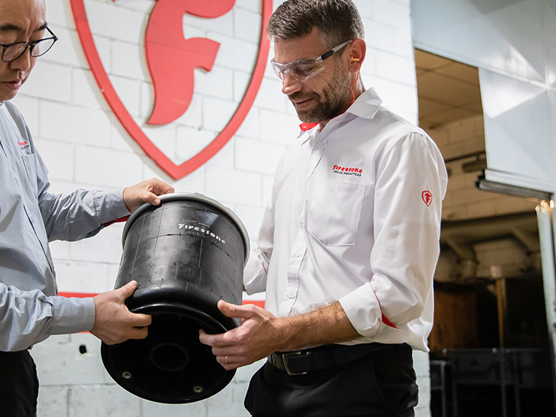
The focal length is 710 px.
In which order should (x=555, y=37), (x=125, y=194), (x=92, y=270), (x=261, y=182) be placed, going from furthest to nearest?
(x=555, y=37) → (x=261, y=182) → (x=92, y=270) → (x=125, y=194)

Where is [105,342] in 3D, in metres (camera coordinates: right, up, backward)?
(-0.37, -0.29, -1.54)

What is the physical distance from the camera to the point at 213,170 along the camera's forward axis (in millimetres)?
3711

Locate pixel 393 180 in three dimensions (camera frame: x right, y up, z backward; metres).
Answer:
(0.27, 0.07, -1.69)

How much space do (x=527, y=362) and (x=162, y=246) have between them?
5625 millimetres

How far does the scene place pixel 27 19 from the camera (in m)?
1.55

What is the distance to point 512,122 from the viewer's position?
5523 mm

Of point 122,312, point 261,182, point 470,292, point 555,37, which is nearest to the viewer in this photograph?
point 122,312

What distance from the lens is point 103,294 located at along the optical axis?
1488 millimetres

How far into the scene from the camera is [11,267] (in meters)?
1.54

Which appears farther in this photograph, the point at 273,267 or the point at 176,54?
the point at 176,54

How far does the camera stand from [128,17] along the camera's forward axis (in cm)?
351

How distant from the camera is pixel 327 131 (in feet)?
6.39

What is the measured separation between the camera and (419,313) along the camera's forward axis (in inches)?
65.9

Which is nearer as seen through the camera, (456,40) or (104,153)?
(104,153)

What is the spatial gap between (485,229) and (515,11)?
3.57 meters

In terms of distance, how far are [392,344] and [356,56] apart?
764 mm

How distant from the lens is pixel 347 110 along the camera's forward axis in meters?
1.91

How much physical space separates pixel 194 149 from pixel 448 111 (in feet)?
16.8

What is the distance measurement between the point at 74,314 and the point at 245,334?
36cm

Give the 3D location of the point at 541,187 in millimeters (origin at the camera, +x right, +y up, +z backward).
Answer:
(2082, 170, -5708)

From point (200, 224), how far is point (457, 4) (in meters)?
4.11

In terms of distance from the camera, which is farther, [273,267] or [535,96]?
[535,96]
